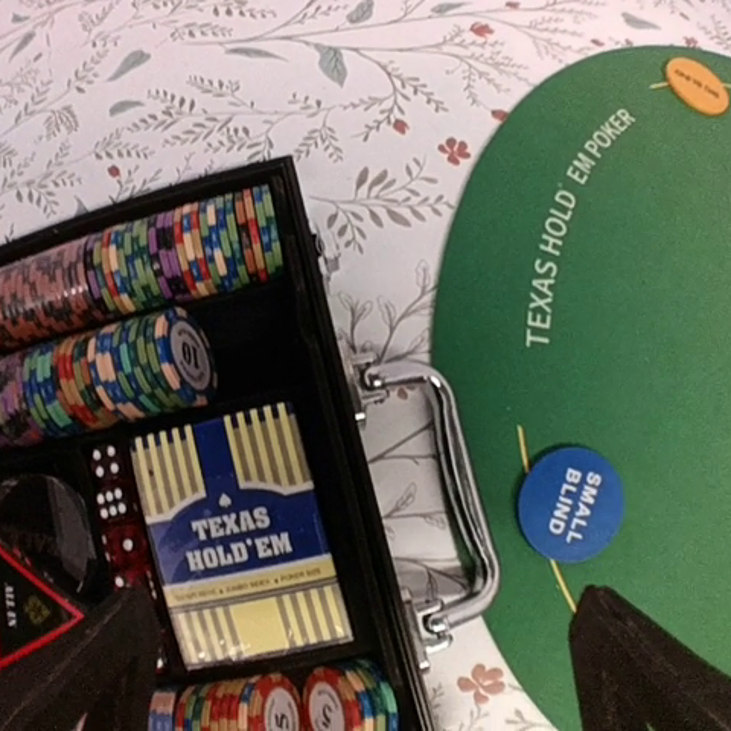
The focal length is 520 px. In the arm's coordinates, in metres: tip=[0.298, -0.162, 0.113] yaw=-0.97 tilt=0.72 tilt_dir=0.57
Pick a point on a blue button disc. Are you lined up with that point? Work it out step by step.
Blue button disc: at (571, 495)
Where the gripper would land if it went straight down: (361, 572)
Error right in the image ≈ 0.088 m
Error up in the image ≈ 0.024 m
Image right, in the arm's axes = (cos(yaw), sin(yaw)) = (cos(-0.97), sin(-0.97)) = (0.565, -0.825)
Image up, in the arm's axes = (-sin(yaw), cos(yaw)) = (0.825, 0.565)
Move = error right × image right + error up × image up = 0.088 × (0.565, -0.825) + 0.024 × (0.825, 0.565) = (0.070, -0.059) m
Goal = tip + move = (0.298, -0.162) + (0.070, -0.059) = (0.368, -0.221) m
Length of the move = √(0.070² + (-0.059)²) = 0.092 m
Lined up (within 0.02 m)? 0.092 ≥ 0.02, so no
